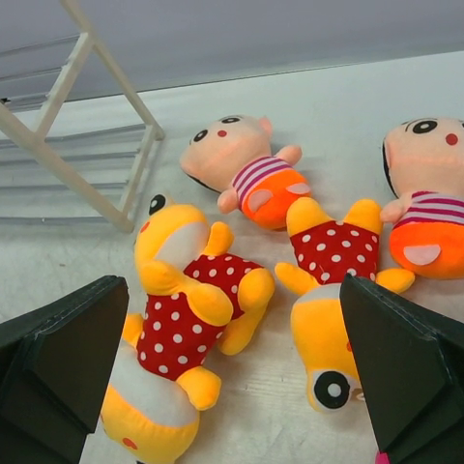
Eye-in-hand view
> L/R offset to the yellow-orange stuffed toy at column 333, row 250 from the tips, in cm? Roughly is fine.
Estimate: 10 cm right.
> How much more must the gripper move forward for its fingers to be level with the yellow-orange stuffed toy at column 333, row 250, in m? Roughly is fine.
Looks like 0.14 m.
